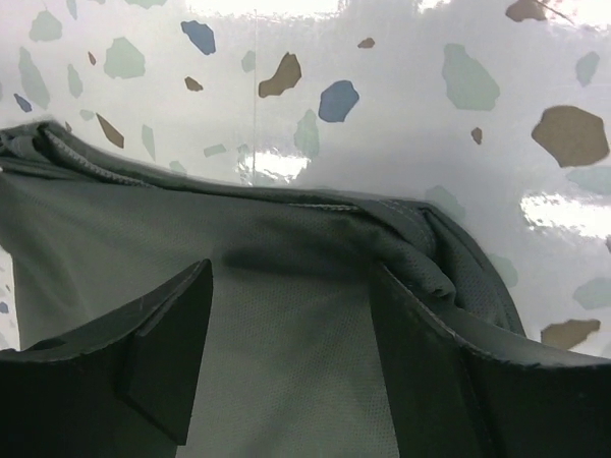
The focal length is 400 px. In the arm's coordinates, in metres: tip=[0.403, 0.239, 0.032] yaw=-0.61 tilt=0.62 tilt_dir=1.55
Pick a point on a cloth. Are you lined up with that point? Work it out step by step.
Cloth: at (295, 377)
Where the gripper would land, going straight down: (297, 258)
Error right in the picture: about -0.003 m
Error up in the picture: about -0.064 m
Picture right, in the arm's axes = (cos(yaw), sin(yaw)) = (cos(-0.61), sin(-0.61)) = (0.820, -0.573)
Picture up, in the arm's axes = (-sin(yaw), cos(yaw)) = (0.573, 0.820)
Move = error right * picture right + error up * picture up = -0.003 * (0.820, -0.573) + (-0.064) * (0.573, 0.820) = (-0.039, -0.051) m
New position = tip + move = (0.403, 0.239) + (-0.039, -0.051) = (0.364, 0.188) m
Length of the move = sqrt((-0.039)^2 + (-0.051)^2) = 0.064 m
Lined up (within 0.02 m)? 0.064 >= 0.02, so no
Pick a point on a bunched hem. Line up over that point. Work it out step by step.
Bunched hem: at (418, 249)
Where the gripper would land, going straight down: (297, 258)
Error right in the picture: about 0.044 m
Error up in the picture: about 0.012 m
Picture right, in the arm's axes = (cos(yaw), sin(yaw)) = (cos(-0.61), sin(-0.61)) = (0.820, -0.573)
Picture up, in the arm's axes = (-sin(yaw), cos(yaw)) = (0.573, 0.820)
Move = error right * picture right + error up * picture up = 0.044 * (0.820, -0.573) + 0.012 * (0.573, 0.820) = (0.043, -0.015) m
New position = tip + move = (0.403, 0.239) + (0.043, -0.015) = (0.446, 0.224) m
Length of the move = sqrt(0.043^2 + (-0.015)^2) = 0.046 m
Lined up to begin with (within 0.02 m)? 0.046 >= 0.02, so no
